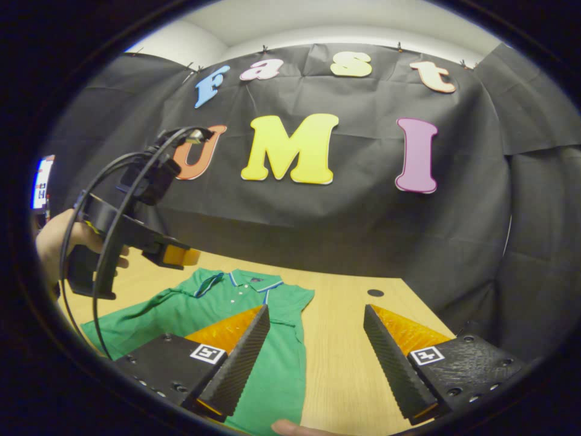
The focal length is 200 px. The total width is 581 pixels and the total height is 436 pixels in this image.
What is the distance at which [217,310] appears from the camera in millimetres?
387

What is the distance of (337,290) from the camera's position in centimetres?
53.5

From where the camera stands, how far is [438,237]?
51.3 centimetres

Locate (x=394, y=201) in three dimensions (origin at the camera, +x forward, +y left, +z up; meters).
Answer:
(0.558, -0.335, 0.062)

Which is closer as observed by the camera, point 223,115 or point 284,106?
point 284,106

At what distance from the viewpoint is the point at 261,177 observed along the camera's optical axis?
69.3 centimetres

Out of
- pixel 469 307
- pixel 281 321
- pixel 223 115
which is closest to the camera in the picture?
pixel 281 321

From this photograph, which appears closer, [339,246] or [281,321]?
[281,321]

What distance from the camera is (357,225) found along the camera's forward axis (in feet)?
2.01

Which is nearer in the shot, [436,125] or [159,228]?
[436,125]

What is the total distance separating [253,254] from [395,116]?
81.5cm

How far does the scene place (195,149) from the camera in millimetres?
779

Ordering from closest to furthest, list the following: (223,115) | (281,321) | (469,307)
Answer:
(281,321), (469,307), (223,115)

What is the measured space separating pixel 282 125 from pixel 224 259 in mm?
639

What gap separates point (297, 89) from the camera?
682 millimetres

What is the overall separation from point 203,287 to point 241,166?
510 mm

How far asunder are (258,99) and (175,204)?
2.148ft

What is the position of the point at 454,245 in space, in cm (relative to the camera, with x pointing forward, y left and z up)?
(47.8, -55.4, -10.5)

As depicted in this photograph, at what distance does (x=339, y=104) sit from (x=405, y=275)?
799 millimetres

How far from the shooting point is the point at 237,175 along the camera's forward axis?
2.348 feet

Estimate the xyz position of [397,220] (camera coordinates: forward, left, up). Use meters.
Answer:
(0.567, -0.352, -0.006)

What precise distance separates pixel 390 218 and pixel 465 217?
0.29m

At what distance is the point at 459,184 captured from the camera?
0.46 metres
